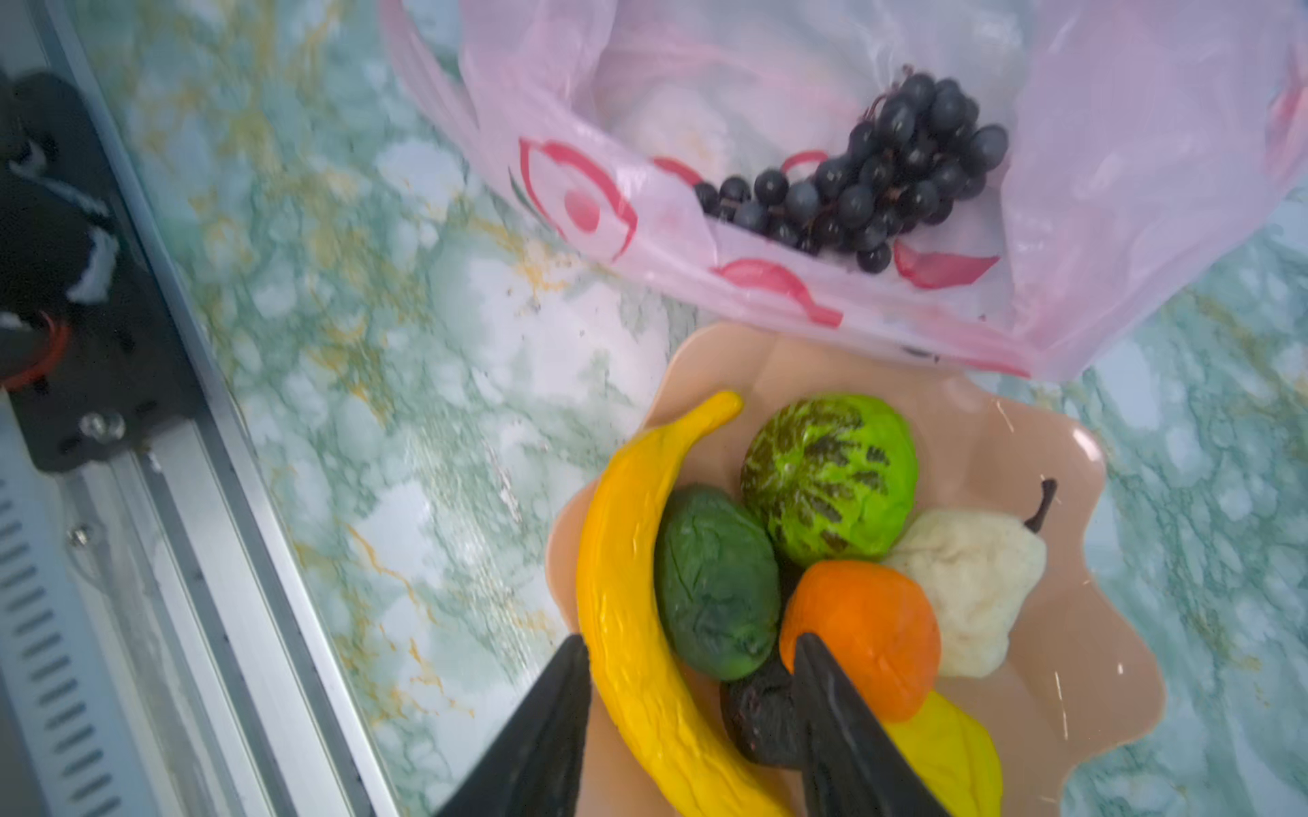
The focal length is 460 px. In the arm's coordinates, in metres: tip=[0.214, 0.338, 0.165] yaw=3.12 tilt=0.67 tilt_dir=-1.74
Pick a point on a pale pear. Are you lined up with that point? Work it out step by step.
Pale pear: pixel (971, 587)
Going straight down, the gripper lands at: (656, 585)
Gap right in the image ~ 0.124 m
Gap up in the image ~ -0.001 m
Image right, in the arm's axes = (cos(yaw), sin(yaw)) = (cos(3.12), sin(3.12)) = (-1.000, 0.022)
Image up, in the arm's axes = (-sin(yaw), cos(yaw)) = (-0.022, -1.000)
Move = gap right * image right + gap up * image up = 0.124 * (-1.000, 0.022) + (-0.001) * (-0.022, -1.000) = (-0.124, 0.004) m
New position = tip + move = (0.214, 0.338) + (-0.124, 0.004) = (0.090, 0.342) m
Length of the move = sqrt((-0.124)**2 + 0.004**2) = 0.124 m
Lined up (within 0.02 m)? 0.124 >= 0.02, so no
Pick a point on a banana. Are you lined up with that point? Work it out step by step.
Banana: pixel (631, 568)
Going straight down, the gripper lands at: (656, 585)
Gap right in the image ~ -0.010 m
Gap up in the image ~ 0.006 m
Image right, in the arm's axes = (cos(yaw), sin(yaw)) = (cos(3.12), sin(3.12)) = (-1.000, 0.022)
Image up, in the arm's axes = (-sin(yaw), cos(yaw)) = (-0.022, -1.000)
Move = gap right * image right + gap up * image up = -0.010 * (-1.000, 0.022) + 0.006 * (-0.022, -1.000) = (0.010, -0.006) m
New position = tip + move = (0.214, 0.338) + (0.010, -0.006) = (0.224, 0.332) m
Length of the move = sqrt(0.010**2 + (-0.006)**2) = 0.012 m
Lined up (within 0.02 m)? 0.012 < 0.02, so yes
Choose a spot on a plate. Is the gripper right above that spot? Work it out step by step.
Plate: pixel (1048, 707)
Going straight down, the gripper lands at: (656, 585)
Gap right in the image ~ 0.184 m
Gap up in the image ~ -0.058 m
Image right, in the arm's axes = (cos(yaw), sin(yaw)) = (cos(3.12), sin(3.12)) = (-1.000, 0.022)
Image up, in the arm's axes = (-sin(yaw), cos(yaw)) = (-0.022, -1.000)
Move = gap right * image right + gap up * image up = 0.184 * (-1.000, 0.022) + (-0.058) * (-0.022, -1.000) = (-0.183, 0.062) m
New position = tip + move = (0.214, 0.338) + (-0.183, 0.062) = (0.031, 0.400) m
Length of the move = sqrt((-0.183)**2 + 0.062**2) = 0.193 m
Lined up (within 0.02 m)? 0.193 >= 0.02, so no
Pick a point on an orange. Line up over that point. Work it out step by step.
Orange: pixel (862, 635)
Going straight down, the gripper lands at: (656, 585)
Gap right in the image ~ 0.067 m
Gap up in the image ~ -0.012 m
Image right, in the arm's axes = (cos(yaw), sin(yaw)) = (cos(3.12), sin(3.12)) = (-1.000, 0.022)
Image up, in the arm's axes = (-sin(yaw), cos(yaw)) = (-0.022, -1.000)
Move = gap right * image right + gap up * image up = 0.067 * (-1.000, 0.022) + (-0.012) * (-0.022, -1.000) = (-0.067, 0.013) m
New position = tip + move = (0.214, 0.338) + (-0.067, 0.013) = (0.147, 0.351) m
Length of the move = sqrt((-0.067)**2 + 0.013**2) = 0.068 m
Already lined up (within 0.02 m)? 0.068 >= 0.02, so no
